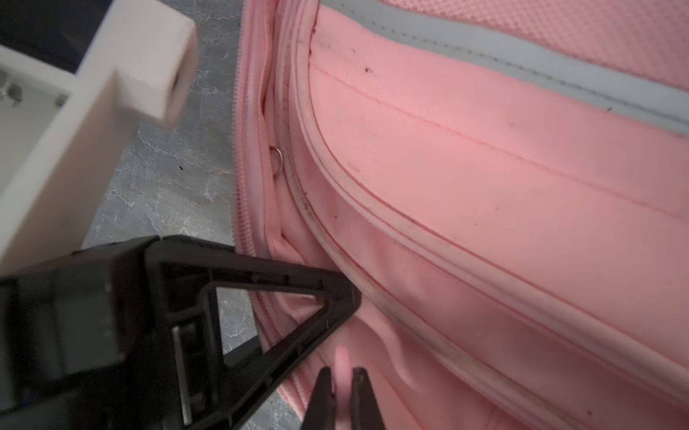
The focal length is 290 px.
Pixel column 550, row 87 and the zipper track @ column 242, row 145: distance in centimetres? Digits only.
Answer:
10.2
Pixel column 207, row 15 and pixel column 159, row 290: distance in centimetres? Digits only.
Answer:
26.7
Pixel column 303, row 5 and pixel column 287, row 295: distance in centimetres? Digits only.
Answer:
10.7
Pixel column 154, row 8 and pixel column 570, row 160: distance in centimetres? Digits only.
Answer:
12.9
For this image, determine the depth of the zipper track @ column 242, row 145. (in centimetres) Digits only.
Answer:
11.5
Would you say pixel column 550, row 87 is behind pixel column 287, row 295, depth-wise, from the camera's view? (yes/no)
Answer:
no
